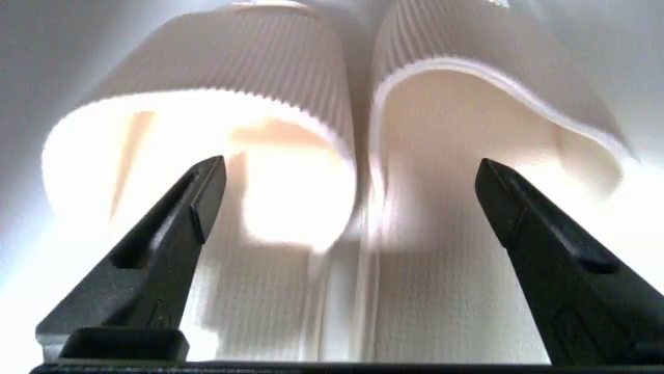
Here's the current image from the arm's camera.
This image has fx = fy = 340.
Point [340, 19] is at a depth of 9.8in.
